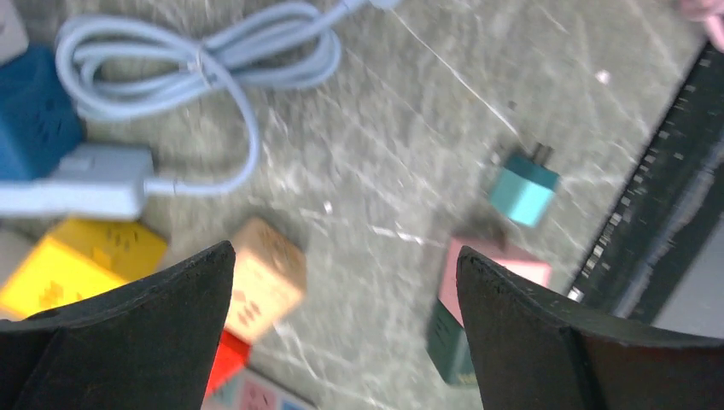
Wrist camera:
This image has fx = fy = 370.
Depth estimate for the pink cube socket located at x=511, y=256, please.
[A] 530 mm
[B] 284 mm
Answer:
B
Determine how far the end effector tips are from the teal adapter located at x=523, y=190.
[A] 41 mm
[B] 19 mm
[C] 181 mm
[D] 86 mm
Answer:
C
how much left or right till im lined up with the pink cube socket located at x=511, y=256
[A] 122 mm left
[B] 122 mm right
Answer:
B
